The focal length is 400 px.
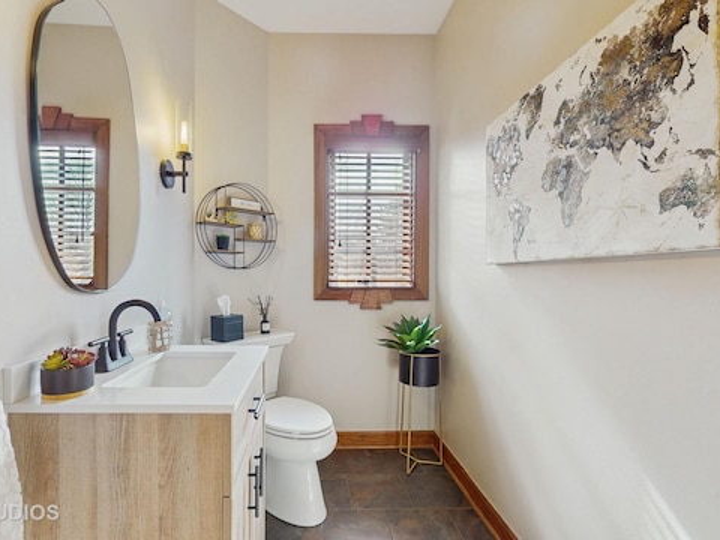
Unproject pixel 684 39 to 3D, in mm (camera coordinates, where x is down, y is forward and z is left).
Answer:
(-503, 945, -702)

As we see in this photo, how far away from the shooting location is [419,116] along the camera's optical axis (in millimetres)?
2769

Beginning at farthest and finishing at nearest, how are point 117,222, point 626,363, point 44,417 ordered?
point 117,222 > point 626,363 > point 44,417

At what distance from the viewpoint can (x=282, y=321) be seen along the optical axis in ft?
8.63

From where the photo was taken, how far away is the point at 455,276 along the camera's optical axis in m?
2.44

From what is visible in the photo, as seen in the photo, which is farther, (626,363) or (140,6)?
(140,6)

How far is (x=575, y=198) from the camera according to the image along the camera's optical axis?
4.29ft

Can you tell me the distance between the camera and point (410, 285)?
278 cm

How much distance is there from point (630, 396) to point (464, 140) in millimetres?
1584

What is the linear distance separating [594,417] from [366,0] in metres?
2.42

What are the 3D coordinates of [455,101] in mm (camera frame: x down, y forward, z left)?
(-997, 2432, -549)

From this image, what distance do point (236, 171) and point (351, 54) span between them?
1.12m

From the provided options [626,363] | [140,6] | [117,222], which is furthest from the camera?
[140,6]

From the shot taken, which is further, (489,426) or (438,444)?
(438,444)

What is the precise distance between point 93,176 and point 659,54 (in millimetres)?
1624

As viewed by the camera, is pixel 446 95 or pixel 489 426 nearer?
pixel 489 426

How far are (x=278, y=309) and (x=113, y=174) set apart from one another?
1422 millimetres

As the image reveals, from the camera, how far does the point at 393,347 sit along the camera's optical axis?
253 cm

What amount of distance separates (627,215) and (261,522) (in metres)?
1.63

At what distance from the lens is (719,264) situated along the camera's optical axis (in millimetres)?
912

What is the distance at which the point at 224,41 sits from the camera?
2427 mm

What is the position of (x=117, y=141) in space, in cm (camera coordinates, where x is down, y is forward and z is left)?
(-48, 142, 91)

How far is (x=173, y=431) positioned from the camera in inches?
37.1
